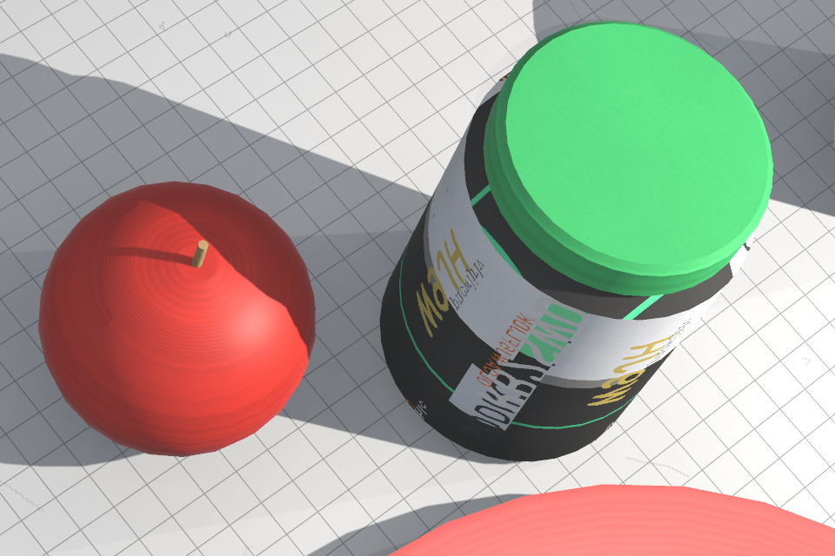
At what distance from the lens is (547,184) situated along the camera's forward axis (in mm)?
537

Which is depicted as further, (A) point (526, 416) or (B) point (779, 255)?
(B) point (779, 255)

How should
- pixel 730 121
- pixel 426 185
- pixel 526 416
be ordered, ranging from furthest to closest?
pixel 426 185 > pixel 526 416 > pixel 730 121

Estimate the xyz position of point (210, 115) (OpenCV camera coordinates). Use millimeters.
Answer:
(-60, -47, 663)

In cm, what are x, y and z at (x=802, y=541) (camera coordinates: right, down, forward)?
(10.5, 7.2, 62.6)

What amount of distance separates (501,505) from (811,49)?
0.203 m

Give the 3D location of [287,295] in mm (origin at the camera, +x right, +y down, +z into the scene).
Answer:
(-33, 4, 577)

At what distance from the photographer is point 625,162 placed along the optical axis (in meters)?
0.545

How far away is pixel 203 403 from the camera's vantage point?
1.865 ft

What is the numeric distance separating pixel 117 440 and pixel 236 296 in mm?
52

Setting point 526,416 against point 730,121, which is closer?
point 730,121

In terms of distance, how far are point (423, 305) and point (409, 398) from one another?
0.131 ft

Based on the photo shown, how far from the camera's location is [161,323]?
1.842ft

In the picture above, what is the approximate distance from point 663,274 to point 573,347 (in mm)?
39

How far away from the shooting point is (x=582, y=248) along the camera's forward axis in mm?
532

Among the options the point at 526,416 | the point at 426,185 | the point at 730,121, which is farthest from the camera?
the point at 426,185

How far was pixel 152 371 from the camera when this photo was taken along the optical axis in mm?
563

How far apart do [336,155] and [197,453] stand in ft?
0.380

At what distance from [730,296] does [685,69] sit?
0.434ft

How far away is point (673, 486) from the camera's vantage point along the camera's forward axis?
2.042 ft

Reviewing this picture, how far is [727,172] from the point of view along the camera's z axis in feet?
1.805

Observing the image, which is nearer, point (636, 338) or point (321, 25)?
point (636, 338)

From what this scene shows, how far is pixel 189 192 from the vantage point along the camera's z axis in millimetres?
582
